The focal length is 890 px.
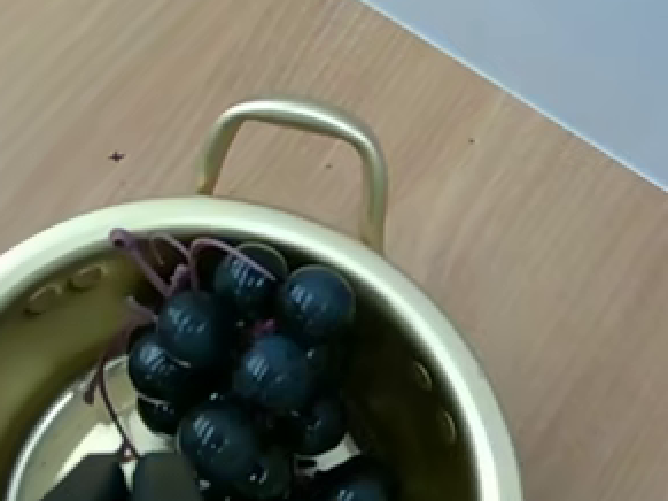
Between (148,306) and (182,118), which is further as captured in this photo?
(182,118)

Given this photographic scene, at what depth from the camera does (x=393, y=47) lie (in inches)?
14.25

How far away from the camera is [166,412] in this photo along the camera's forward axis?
0.803ft

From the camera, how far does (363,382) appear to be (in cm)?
26.6

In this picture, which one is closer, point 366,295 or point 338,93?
point 366,295

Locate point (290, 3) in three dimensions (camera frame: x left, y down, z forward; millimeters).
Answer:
(19, -101, 365)

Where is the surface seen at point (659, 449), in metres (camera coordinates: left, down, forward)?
(-0.107, 0.066, 0.308)

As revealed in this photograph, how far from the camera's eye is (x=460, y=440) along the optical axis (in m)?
0.233

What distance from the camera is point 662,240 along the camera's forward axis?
0.339 metres

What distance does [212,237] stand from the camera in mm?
243

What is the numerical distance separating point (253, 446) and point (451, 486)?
0.177ft

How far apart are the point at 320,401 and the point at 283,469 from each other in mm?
21

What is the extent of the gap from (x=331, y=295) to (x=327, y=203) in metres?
0.102

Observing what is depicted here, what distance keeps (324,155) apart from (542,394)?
0.116 metres

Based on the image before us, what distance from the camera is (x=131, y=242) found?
24.2 centimetres

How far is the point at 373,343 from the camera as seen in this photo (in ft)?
0.826

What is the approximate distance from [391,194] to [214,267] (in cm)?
10.9

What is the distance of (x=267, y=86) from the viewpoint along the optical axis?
1.145 feet

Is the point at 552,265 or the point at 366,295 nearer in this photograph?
the point at 366,295

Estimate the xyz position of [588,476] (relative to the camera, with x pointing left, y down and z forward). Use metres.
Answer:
(-0.083, 0.074, 0.302)

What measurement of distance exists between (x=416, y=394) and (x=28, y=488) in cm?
12.6

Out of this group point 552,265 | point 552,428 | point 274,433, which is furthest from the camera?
point 552,265

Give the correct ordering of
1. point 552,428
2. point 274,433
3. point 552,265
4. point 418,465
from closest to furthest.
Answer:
point 274,433 → point 418,465 → point 552,428 → point 552,265
